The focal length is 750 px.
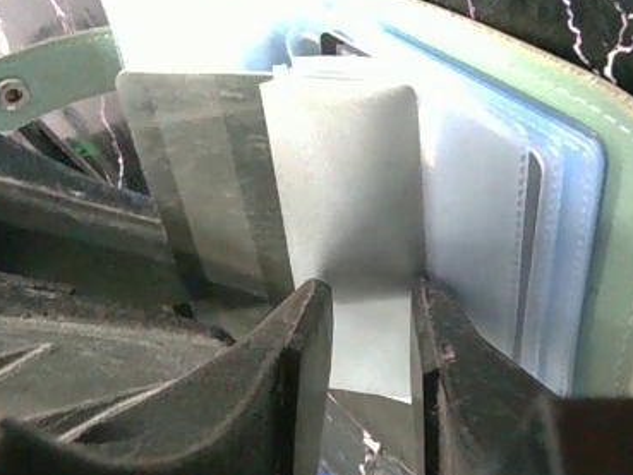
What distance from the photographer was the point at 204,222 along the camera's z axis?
155 mm

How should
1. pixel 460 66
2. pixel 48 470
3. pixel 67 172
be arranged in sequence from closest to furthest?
pixel 48 470, pixel 460 66, pixel 67 172

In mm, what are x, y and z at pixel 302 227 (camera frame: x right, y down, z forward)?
(-2, -2, 148)

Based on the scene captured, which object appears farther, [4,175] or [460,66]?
[4,175]

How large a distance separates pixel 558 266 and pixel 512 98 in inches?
1.14

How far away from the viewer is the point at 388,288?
15.4 centimetres

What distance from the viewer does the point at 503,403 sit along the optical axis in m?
0.08

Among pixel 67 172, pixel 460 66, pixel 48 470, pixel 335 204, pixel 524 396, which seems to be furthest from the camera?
pixel 67 172

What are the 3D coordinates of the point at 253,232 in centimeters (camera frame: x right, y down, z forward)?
(-1.2, -0.1, 15.3)

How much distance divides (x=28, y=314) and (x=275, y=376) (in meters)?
0.06

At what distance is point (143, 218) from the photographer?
0.536 ft

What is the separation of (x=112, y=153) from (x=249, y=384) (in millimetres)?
225

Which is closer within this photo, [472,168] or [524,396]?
[524,396]

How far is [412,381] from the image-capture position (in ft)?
0.54

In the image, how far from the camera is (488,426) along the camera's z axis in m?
0.07

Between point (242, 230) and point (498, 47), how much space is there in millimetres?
68

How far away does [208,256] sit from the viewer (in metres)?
0.16

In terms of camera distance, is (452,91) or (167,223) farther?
(167,223)

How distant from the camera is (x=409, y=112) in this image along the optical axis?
127 mm

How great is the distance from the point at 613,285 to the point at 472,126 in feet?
0.11

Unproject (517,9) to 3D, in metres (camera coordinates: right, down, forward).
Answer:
(0.029, -0.033, 0.104)

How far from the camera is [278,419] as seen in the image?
102 mm

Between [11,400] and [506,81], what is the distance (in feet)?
0.36
